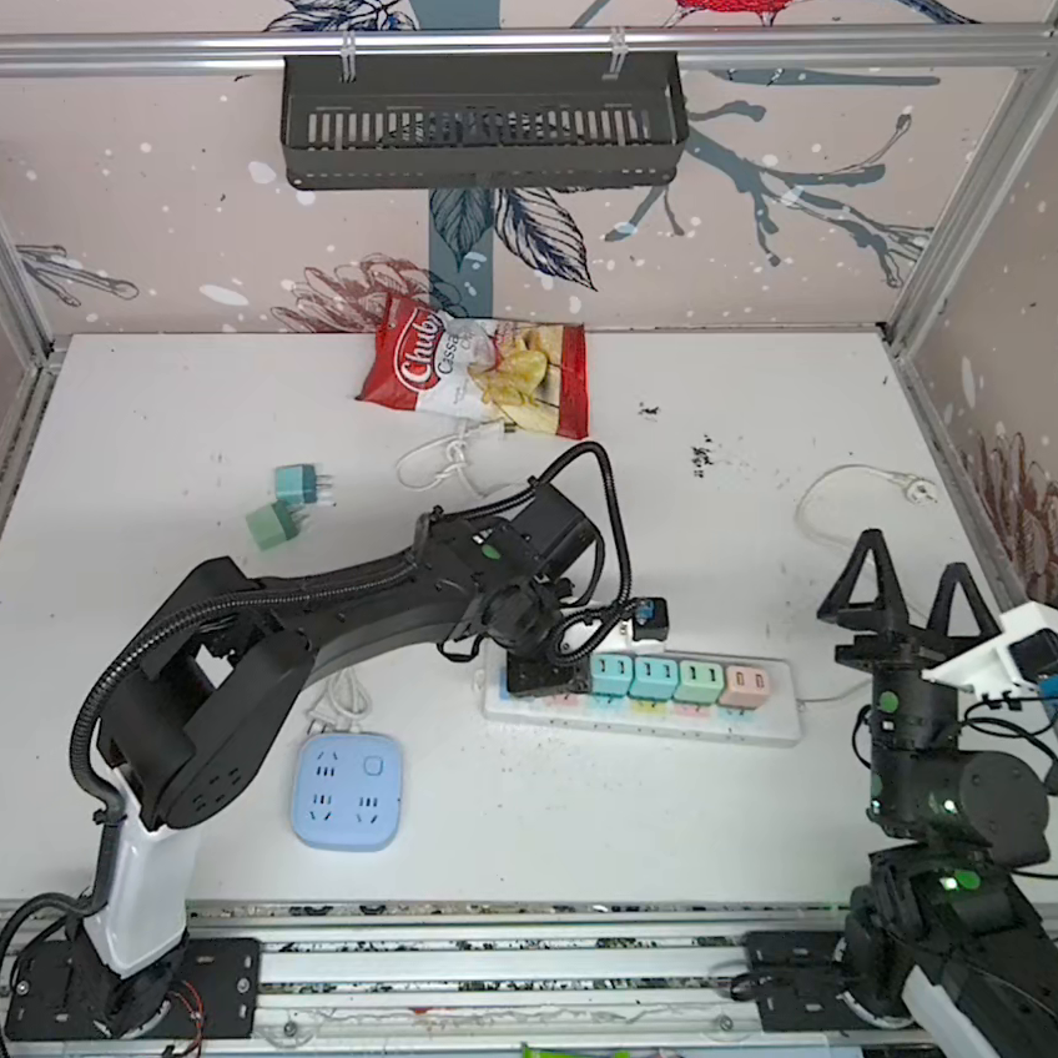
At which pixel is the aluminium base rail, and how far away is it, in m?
(358, 1029), 0.733 m
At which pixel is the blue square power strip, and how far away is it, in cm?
(347, 794), 82.6 cm
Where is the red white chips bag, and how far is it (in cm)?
(535, 378), 115.3 cm
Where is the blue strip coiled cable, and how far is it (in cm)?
(327, 714), 88.8 cm
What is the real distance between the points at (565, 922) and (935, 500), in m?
0.629
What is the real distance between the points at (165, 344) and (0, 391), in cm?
22.3
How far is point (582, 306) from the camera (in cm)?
125.3
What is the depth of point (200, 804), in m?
0.506
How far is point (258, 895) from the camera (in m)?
0.811
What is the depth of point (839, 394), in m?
1.169
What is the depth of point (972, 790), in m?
0.567
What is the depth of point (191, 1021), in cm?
73.0
